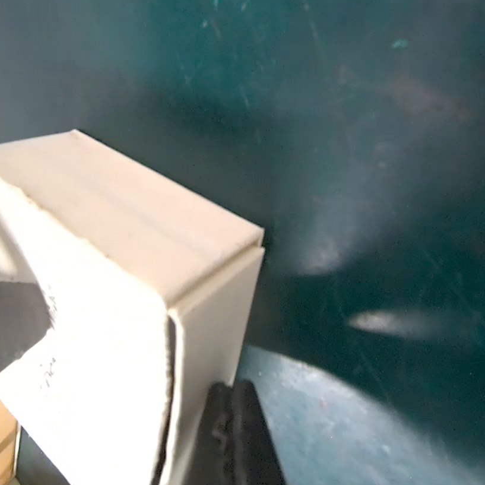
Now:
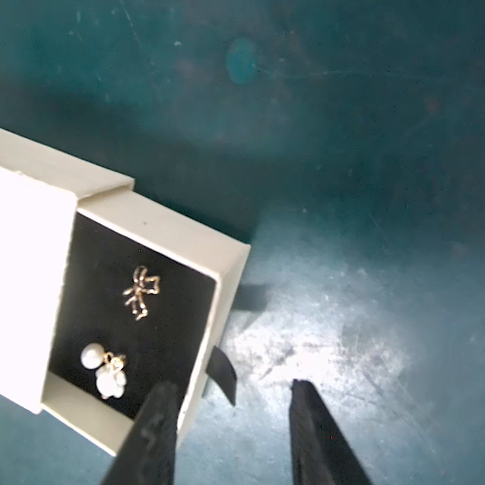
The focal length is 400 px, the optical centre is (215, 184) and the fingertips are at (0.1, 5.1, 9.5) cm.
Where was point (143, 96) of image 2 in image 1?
[322, 138]
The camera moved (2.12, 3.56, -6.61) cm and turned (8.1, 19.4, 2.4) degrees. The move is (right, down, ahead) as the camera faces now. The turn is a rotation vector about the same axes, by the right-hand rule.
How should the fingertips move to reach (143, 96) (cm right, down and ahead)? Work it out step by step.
In image 1: (322, 138)
Lens distortion: small
With the camera's turn undone = (322, 138) rotated by (-8.1, -19.4, -2.4) degrees = (183, 194)
Disparity in y = 194 − 96 = 98 px
Pixels from centre = 194 − 184 = 10 px
Depth = (focal length × move down − pixels from centre × move ahead) ÷ disparity = (400 × 3.56 − 10 × (-6.61)) ÷ 98 = (1424 − (-66.1)) ÷ 98 = 1490.1 ÷ 98 = 15.2 cm
Right of the camera ≈ -2.7 cm
Down from the camera ≈ -3.1 cm
Offset = (right, down, depth) − fingertips = (-2.7, -3.1, 15.2) − (0.1, 5.1, 9.5) = (-2.8, -8.2, 5.7) cm
Is that point where the fingertips would close? no
